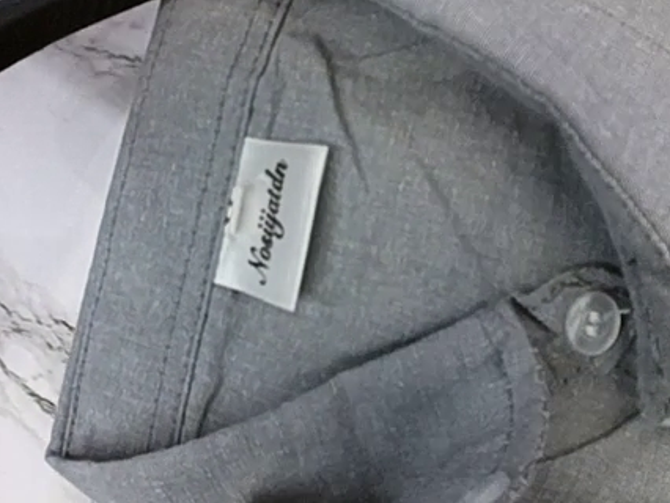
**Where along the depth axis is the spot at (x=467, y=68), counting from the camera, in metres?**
approx. 0.100 metres

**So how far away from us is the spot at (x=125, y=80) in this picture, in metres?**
approx. 0.135 metres

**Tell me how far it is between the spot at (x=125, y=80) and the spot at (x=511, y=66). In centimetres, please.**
approx. 10.1 centimetres

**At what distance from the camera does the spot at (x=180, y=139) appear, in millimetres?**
approx. 114 millimetres

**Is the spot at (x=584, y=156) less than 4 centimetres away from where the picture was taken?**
no

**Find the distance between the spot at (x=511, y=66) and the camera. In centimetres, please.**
approx. 8.4 centimetres

